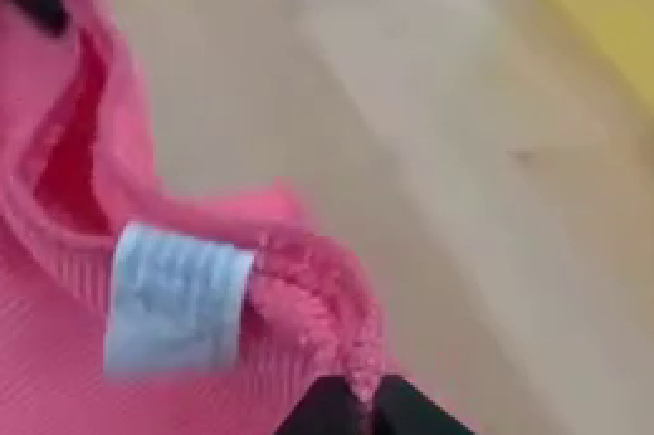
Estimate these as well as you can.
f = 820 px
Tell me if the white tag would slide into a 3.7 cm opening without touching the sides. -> Yes.
